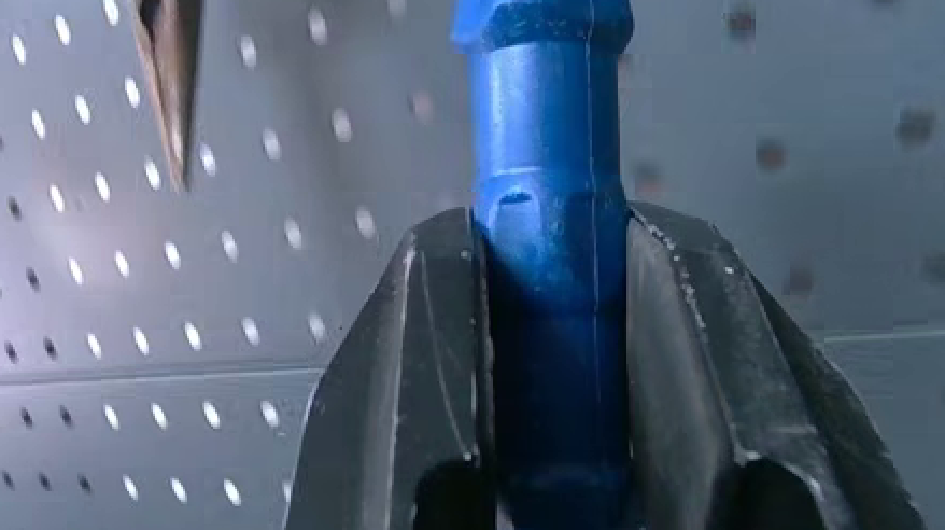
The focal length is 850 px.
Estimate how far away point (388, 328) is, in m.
0.076
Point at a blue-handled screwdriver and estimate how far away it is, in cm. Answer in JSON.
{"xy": [543, 182], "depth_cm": 9.1}
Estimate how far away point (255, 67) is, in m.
0.224
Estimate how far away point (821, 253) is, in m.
0.162
